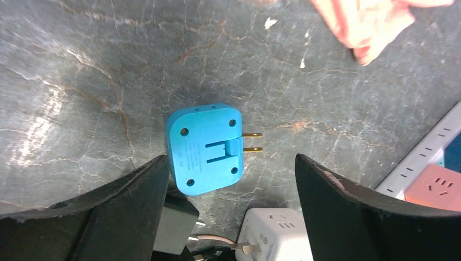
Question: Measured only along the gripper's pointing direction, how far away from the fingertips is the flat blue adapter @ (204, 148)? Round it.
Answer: 2 centimetres

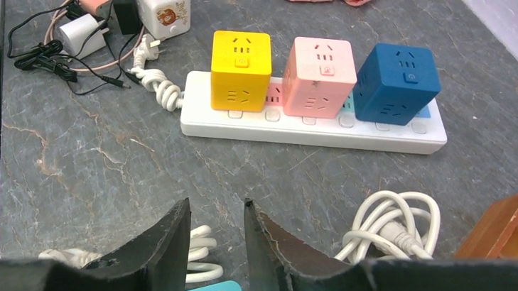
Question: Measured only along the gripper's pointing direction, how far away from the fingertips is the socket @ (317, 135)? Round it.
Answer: 16 centimetres

